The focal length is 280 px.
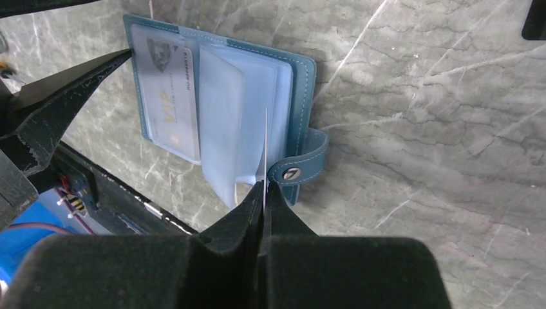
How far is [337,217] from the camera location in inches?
7.37

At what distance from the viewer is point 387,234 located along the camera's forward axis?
6.80 inches

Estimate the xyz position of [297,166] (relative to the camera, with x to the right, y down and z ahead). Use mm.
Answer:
(10, 7, 145)

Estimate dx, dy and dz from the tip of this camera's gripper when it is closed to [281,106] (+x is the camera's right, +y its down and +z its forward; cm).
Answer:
(0.8, -4.4, 0.3)

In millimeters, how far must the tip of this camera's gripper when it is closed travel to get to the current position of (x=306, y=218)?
67

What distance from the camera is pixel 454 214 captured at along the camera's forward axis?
0.14m

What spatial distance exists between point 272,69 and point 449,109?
88mm

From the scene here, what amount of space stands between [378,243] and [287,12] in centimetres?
13.9

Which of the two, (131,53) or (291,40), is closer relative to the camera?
(291,40)

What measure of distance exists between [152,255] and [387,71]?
13.0 cm

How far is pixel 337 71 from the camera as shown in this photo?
14.4 cm

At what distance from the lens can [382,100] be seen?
13.9 centimetres

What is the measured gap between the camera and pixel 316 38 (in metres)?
0.14

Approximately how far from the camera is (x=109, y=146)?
1.040 ft

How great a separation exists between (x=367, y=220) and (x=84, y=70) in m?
0.21

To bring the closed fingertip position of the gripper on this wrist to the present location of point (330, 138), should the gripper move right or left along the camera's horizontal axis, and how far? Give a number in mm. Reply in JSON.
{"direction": "right", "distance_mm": 36}

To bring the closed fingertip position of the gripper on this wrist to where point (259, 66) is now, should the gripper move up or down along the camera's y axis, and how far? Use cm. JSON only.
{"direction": "up", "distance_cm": 6.6}

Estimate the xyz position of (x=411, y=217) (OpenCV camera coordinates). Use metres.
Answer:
(0.076, 0.037, 0.159)

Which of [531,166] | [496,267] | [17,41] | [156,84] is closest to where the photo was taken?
[531,166]

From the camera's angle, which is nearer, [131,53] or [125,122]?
[131,53]

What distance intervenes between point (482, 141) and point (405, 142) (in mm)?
32

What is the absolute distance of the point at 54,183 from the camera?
407 mm

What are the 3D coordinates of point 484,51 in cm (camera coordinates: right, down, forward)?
(8.2, -4.0, 11.0)

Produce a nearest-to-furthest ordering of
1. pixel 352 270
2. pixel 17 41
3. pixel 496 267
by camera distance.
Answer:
pixel 352 270
pixel 496 267
pixel 17 41

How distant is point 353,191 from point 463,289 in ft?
0.28

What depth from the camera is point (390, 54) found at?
0.13 meters

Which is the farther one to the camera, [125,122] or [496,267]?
[125,122]
